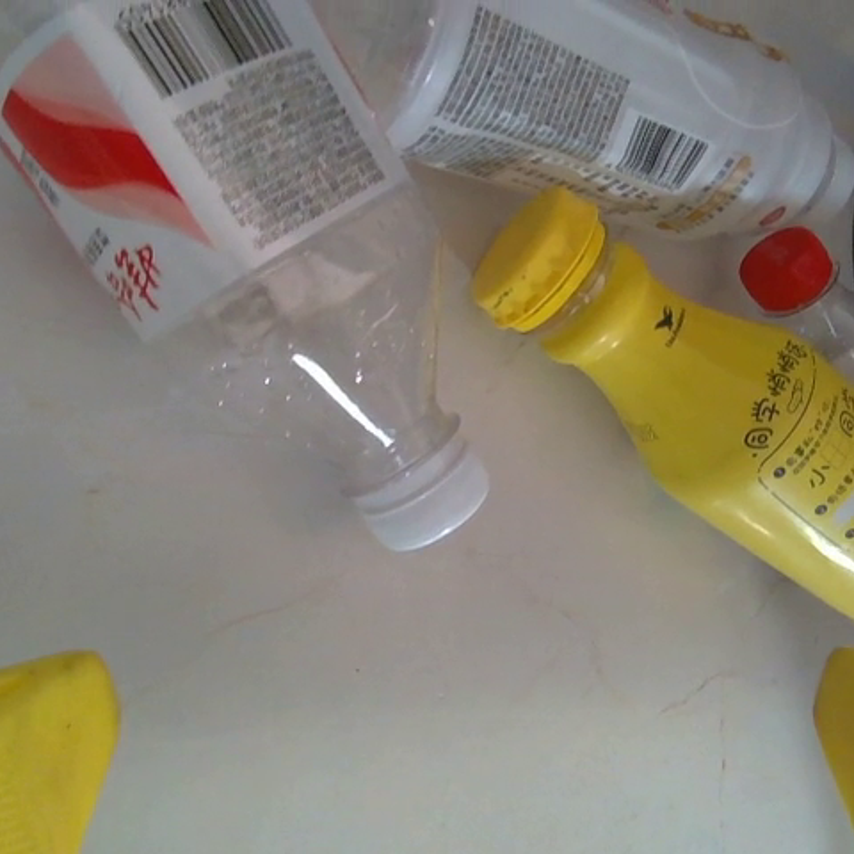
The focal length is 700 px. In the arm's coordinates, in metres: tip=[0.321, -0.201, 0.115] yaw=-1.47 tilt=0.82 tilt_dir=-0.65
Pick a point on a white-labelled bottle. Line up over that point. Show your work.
White-labelled bottle: at (630, 107)
Spot straight below the gripper: (230, 606)
Error right in the image ≈ 0.082 m
Error up in the image ≈ 0.128 m
Image right, in the arm's axes = (cos(yaw), sin(yaw)) = (cos(-1.47), sin(-1.47)) = (0.101, -0.995)
Image up, in the arm's axes = (-sin(yaw), cos(yaw)) = (0.995, 0.101)
Move = error right · image right + error up · image up = 0.082 · (0.101, -0.995) + 0.128 · (0.995, 0.101) = (0.136, -0.069) m
New position = tip + move = (0.321, -0.201) + (0.136, -0.069) = (0.457, -0.270) m
Length of the move = √(0.136² + (-0.069)²) = 0.153 m
Already lined up (within 0.02 m)? 0.153 ≥ 0.02, so no
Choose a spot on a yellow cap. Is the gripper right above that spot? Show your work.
Yellow cap: at (538, 260)
Spot straight below the gripper: (230, 606)
Error right in the image ≈ 0.068 m
Error up in the image ≈ 0.090 m
Image right, in the arm's axes = (cos(yaw), sin(yaw)) = (cos(-1.47), sin(-1.47)) = (0.101, -0.995)
Image up, in the arm's axes = (-sin(yaw), cos(yaw)) = (0.995, 0.101)
Move = error right · image right + error up · image up = 0.068 · (0.101, -0.995) + 0.090 · (0.995, 0.101) = (0.096, -0.059) m
New position = tip + move = (0.321, -0.201) + (0.096, -0.059) = (0.417, -0.260) m
Length of the move = √(0.096² + (-0.059)²) = 0.113 m
Lined up (within 0.02 m)? 0.113 ≥ 0.02, so no
